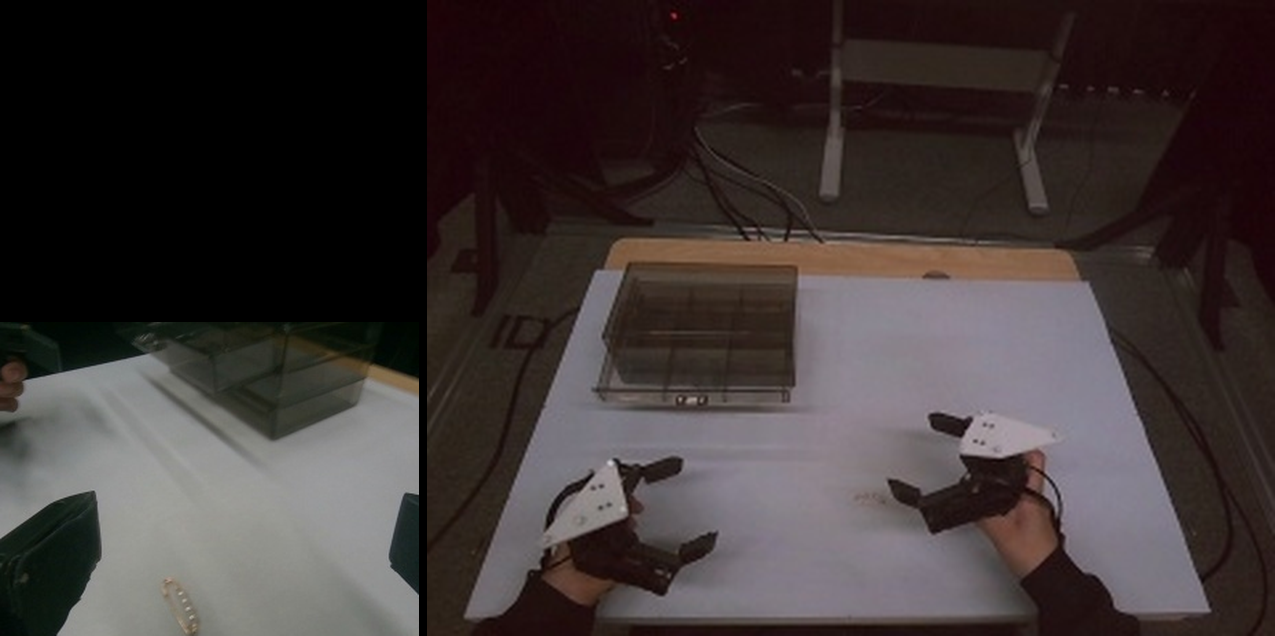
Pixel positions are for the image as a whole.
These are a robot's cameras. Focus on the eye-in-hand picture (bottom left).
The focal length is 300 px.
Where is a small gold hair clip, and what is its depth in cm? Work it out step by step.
Location: (180, 606)
Endpoints: (166, 578), (197, 633)
Span in pixels = sqrt((197 - 166)^2 + (633 - 578)^2) = 63 px
Physical span: about 4.0 cm
Depth = focal length * physical span / span in pixels = 300 * 4.0 / 63 = 19.0 cm
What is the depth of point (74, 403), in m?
0.38
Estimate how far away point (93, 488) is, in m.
0.26
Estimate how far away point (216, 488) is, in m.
0.25
